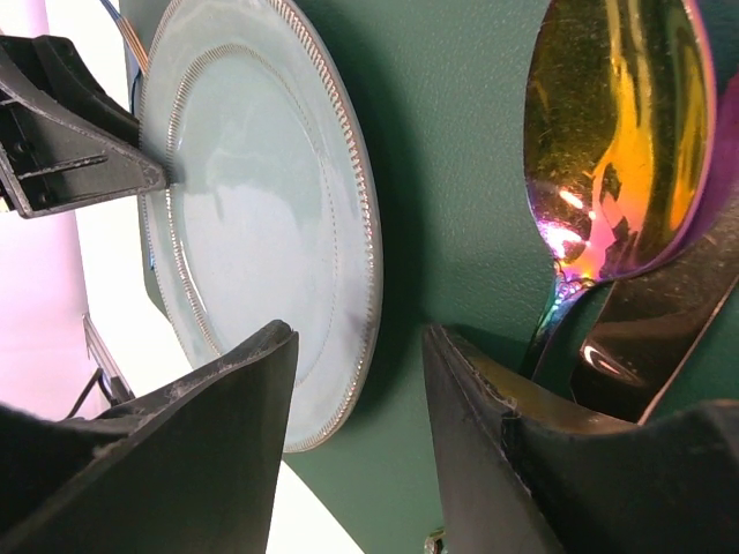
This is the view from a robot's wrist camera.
Operator: At what distance from the camera does the surface at [386, 508] appear?
Robot: From where the picture was taken, the surface at [386, 508] is about 189 millimetres away.
Operator: Along the viewing direction, how far away is the surface at [465, 420]?
Robot: The z-distance from the camera to the surface at [465, 420] is 89 millimetres.
Operator: please estimate depth for the surface at [412, 240]
Robot: From the viewpoint of this photo, the surface at [412, 240] is 151 millimetres away.
Operator: Which lies at a shorter distance from the camera: the surface at [641, 336] or the surface at [527, 311]?
Robot: Of the surface at [641, 336] and the surface at [527, 311], the camera is closer to the surface at [641, 336].
Operator: Tell me the distance from the viewpoint to the surface at [569, 47].
Robot: The estimated depth of the surface at [569, 47] from the camera is 92 millimetres.
Operator: Could you estimate how far the surface at [658, 488] is from the camera?
Robot: The camera is separated from the surface at [658, 488] by 37 millimetres.
Operator: What is the true 3D distance from the surface at [465, 420] to the surface at [641, 336]?
Robot: The estimated distance from the surface at [641, 336] to the surface at [465, 420] is 43 millimetres.
